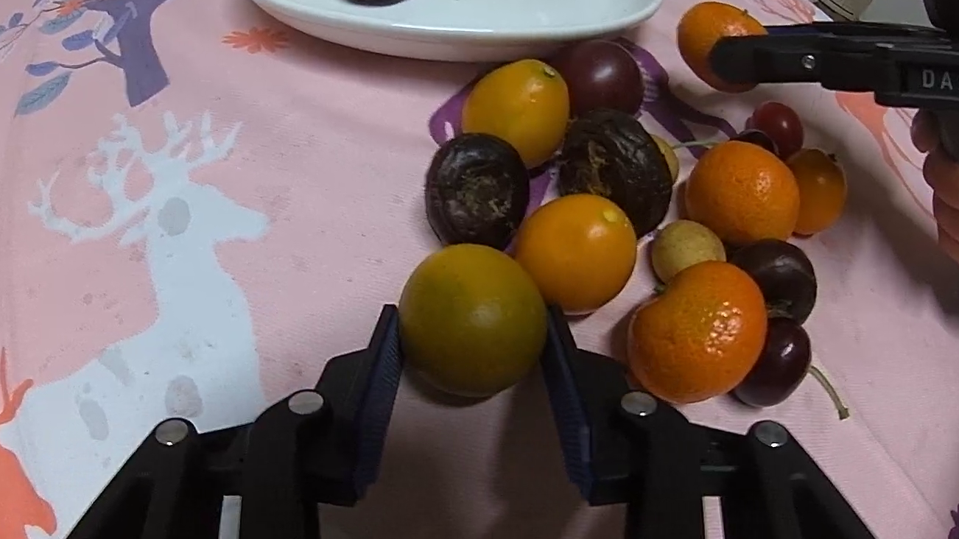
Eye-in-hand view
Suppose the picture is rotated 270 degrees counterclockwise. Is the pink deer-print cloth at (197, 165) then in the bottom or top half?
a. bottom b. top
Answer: b. top
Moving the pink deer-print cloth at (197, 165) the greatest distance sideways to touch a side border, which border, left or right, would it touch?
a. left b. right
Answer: b. right
